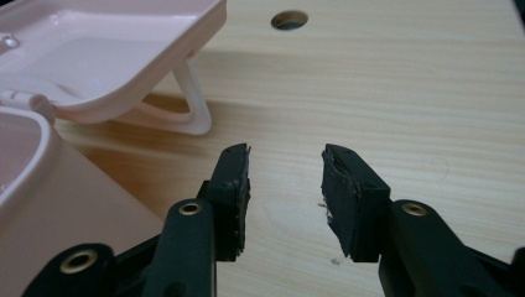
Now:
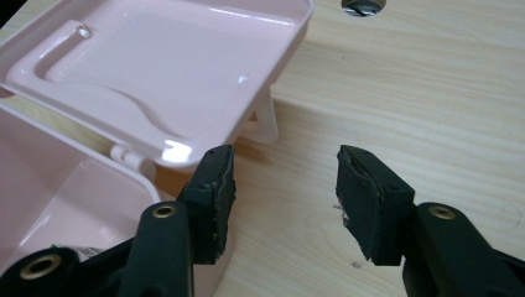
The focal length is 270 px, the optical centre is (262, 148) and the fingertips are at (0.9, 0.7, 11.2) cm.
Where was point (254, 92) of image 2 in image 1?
[162, 48]
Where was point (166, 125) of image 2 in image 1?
[80, 94]
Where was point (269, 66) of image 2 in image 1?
[178, 32]
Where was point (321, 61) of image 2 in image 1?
[254, 66]
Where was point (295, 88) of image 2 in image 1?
[231, 90]
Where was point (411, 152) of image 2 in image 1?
[343, 127]
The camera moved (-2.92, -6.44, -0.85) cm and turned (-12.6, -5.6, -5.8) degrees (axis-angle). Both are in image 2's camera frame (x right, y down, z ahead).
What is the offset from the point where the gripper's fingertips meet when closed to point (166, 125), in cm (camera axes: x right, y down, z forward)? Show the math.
Match in image 1: (80, 94)
Lens distortion: small
Corrected for the turn = (80, 94) rotated by (12.6, 5.6, 5.8) degrees = (113, 16)
Disparity in y = 16 − 125 = -109 px
Pixels from centre = 16 − 148 = -132 px
Depth = (focal length × move down − pixels from centre × move ahead) / disparity = (270 × (-6.44) − (-132) × (-0.85)) / (-109) = (-1738.8 − 112.2) / (-109) = -1851 / (-109) = 17.0 cm
Right of the camera = (x − centre x) × depth / focal length = (166 − 262) × 17.0 / 270 = -6.0 cm
Down from the camera = (y − centre y) × depth / focal length = (125 − 148) × 17.0 / 270 = -1.4 cm
Offset = (right, down, depth) − fingertips = (-6.0, -1.4, 17.0) − (0.9, 0.7, 11.2) = (-6.9, -2.1, 5.8) cm
Would the fingertips close on that exact spot? no
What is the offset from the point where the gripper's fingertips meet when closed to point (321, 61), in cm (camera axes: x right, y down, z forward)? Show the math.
Match in image 1: (254, 66)
Lens distortion: small
Corrected for the turn = (254, 66) rotated by (12.6, 5.6, 5.8) degrees = (293, -4)
Disparity in y = -4 − 61 = -65 px
Pixels from centre = -4 − 148 = -152 px
Depth = (focal length × move down − pixels from centre × move ahead) / disparity = (270 × (-6.44) − (-152) × (-0.85)) / (-65) = (-1738.8 − 129.2) / (-65) = -1868 / (-65) = 28.7 cm
Right of the camera = (x − centre x) × depth / focal length = (321 − 262) × 28.7 / 270 = 6.3 cm
Down from the camera = (y − centre y) × depth / focal length = (61 − 148) × 28.7 / 270 = -9.2 cm
Offset = (right, down, depth) − fingertips = (6.3, -9.2, 28.7) − (0.9, 0.7, 11.2) = (5.4, -9.9, 17.5) cm
Would the fingertips close on that exact spot? no
